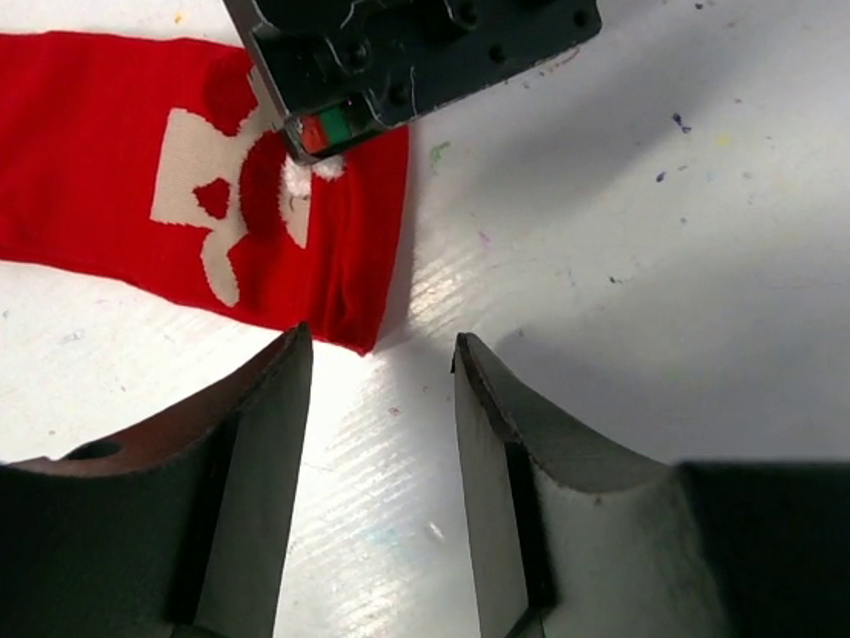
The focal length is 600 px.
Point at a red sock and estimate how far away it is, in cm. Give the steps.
Position in the image: (117, 157)
Edge pixels: (124, 281), (184, 41)
Size in the image = sqrt((184 - 124)**2 + (281 - 41)**2) = 247 px
Real size ~ 8.0 cm
Distance from the camera = focal length * real size / size in the image = 600 * 8.0 / 247 = 19.4 cm
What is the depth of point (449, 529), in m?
0.176
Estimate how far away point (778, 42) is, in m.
0.161
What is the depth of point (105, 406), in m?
0.210
